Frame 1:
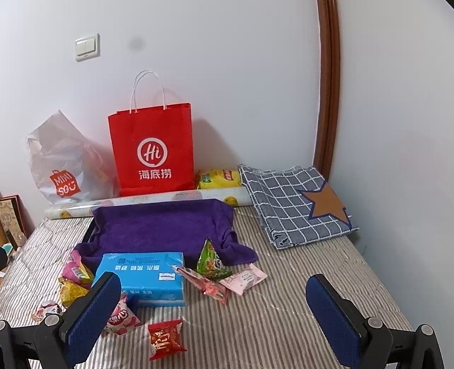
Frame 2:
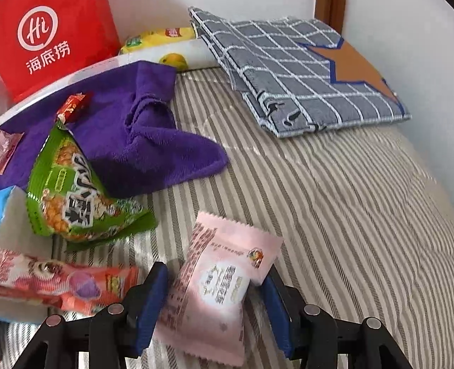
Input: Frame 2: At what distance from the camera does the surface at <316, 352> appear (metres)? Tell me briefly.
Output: Looks like 0.047 m.
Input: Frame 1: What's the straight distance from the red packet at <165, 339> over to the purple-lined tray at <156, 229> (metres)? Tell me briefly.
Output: Roughly 0.302 m in a straight line.
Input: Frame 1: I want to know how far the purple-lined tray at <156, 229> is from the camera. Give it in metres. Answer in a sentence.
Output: It's roughly 0.504 m from the lens.
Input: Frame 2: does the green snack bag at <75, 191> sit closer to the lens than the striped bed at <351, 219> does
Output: yes
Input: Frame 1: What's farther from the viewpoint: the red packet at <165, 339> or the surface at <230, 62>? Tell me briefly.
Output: Looks like the surface at <230, 62>.
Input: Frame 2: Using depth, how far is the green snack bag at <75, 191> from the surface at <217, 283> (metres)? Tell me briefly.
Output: 0.085 m
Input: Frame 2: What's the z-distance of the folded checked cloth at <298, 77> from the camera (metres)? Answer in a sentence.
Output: The camera is 0.225 m from the folded checked cloth at <298, 77>.
